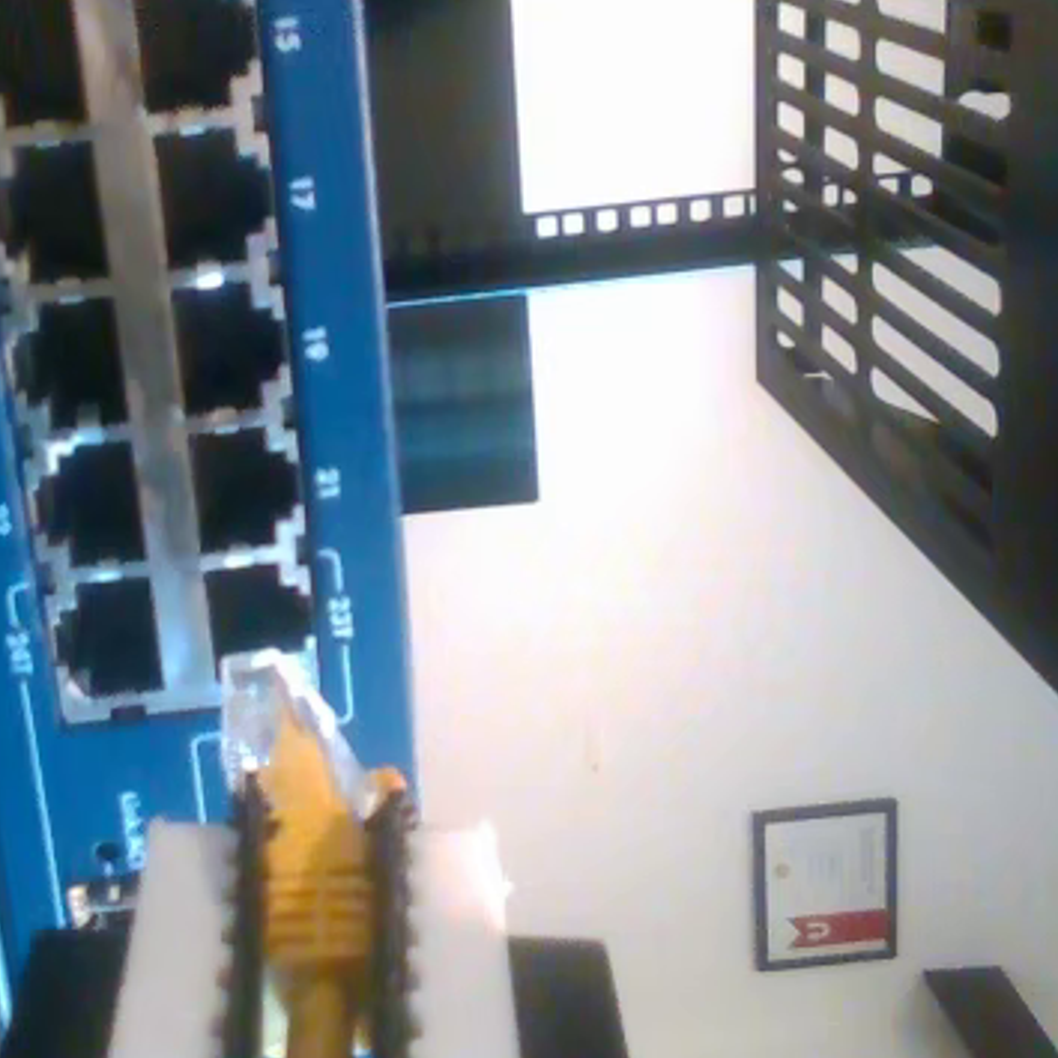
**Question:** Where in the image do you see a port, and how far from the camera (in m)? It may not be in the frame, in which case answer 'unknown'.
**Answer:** (252, 614), 0.2m

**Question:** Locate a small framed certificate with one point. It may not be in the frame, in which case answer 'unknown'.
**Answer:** (826, 883)

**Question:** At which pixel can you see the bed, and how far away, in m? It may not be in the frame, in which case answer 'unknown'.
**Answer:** unknown

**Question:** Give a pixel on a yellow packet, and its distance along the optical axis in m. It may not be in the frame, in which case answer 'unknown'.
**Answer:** unknown

